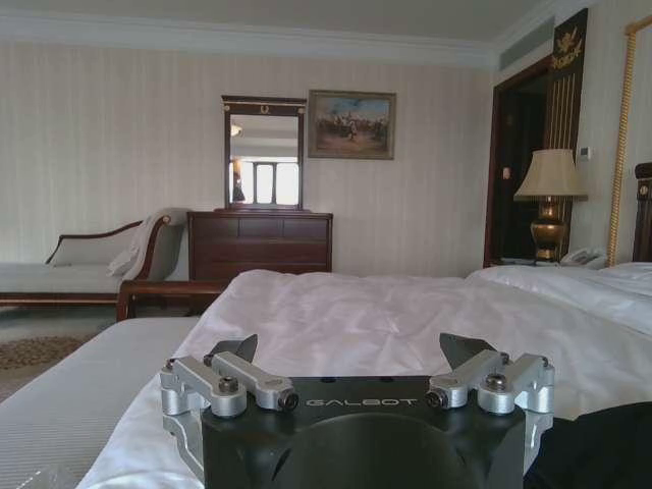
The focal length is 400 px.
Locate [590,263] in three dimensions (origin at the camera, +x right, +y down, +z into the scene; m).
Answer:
(1.483, 0.077, 2.259)

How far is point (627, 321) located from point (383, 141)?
293.1cm

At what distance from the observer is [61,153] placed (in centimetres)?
344.2

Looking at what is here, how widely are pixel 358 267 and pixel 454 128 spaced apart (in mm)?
1604

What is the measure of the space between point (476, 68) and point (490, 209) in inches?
52.47

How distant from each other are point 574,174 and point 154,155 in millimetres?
3259

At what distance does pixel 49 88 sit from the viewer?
337.7 cm

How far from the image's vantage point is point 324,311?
1.15m

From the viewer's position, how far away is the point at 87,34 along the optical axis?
3.34 metres

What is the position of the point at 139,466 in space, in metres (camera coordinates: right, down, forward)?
(-0.188, 0.216, 0.397)

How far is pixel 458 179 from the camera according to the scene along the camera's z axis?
12.662 ft

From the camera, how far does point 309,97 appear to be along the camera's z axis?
3616mm

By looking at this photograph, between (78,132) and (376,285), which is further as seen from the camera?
(78,132)

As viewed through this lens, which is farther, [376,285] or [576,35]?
[576,35]

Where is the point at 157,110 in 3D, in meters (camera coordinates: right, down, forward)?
(-1.493, -1.218, 3.497)

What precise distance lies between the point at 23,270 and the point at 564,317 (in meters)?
3.54

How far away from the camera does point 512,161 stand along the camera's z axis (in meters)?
3.71

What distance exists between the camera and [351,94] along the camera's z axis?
3.66 meters

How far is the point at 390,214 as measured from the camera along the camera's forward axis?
381.9cm

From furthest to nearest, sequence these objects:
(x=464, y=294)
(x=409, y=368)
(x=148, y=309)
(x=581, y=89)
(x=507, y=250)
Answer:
(x=507, y=250), (x=148, y=309), (x=581, y=89), (x=464, y=294), (x=409, y=368)

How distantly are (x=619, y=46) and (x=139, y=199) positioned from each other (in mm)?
3684

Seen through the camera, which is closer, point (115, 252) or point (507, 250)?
point (115, 252)

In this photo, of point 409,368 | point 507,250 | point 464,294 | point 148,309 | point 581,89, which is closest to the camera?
point 409,368
